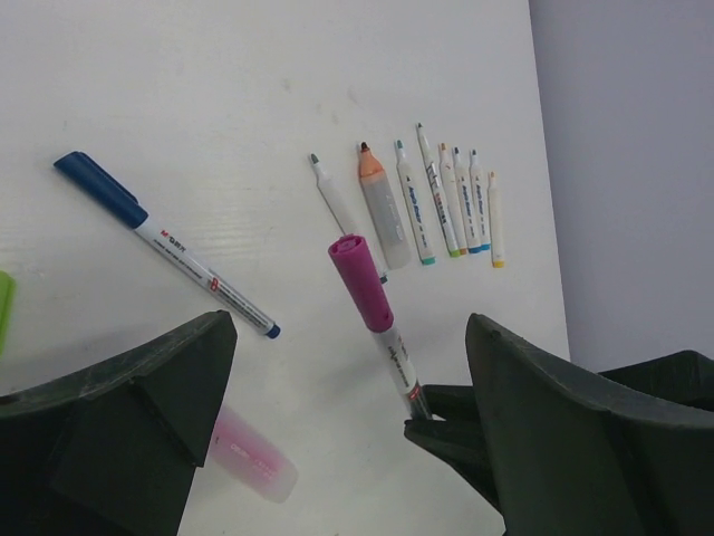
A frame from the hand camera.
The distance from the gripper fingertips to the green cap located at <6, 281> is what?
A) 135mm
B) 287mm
A
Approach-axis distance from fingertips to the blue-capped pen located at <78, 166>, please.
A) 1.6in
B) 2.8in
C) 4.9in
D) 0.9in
B
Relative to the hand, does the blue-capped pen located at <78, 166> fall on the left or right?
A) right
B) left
B
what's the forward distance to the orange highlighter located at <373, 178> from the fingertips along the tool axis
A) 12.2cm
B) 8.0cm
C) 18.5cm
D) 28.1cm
C
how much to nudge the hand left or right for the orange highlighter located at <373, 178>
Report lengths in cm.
right: 1.1cm
